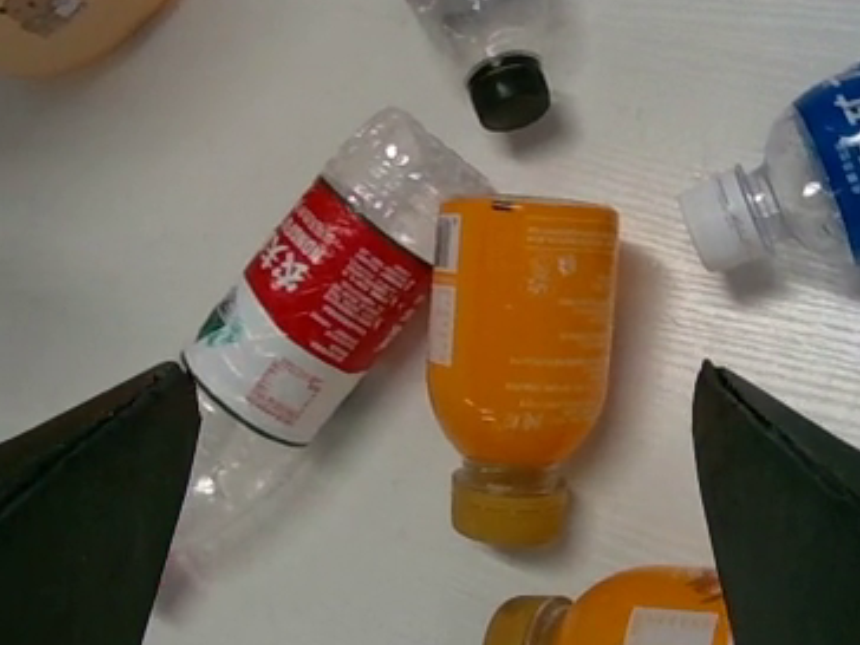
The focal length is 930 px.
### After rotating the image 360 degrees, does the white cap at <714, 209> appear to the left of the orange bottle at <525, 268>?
no

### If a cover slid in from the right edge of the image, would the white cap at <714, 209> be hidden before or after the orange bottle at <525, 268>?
before

